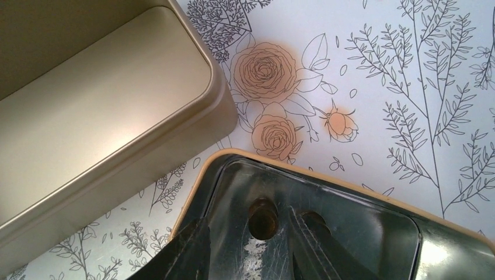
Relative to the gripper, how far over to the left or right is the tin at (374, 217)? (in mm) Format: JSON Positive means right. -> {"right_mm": 65}
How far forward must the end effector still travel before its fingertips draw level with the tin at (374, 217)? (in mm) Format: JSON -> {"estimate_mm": 35}
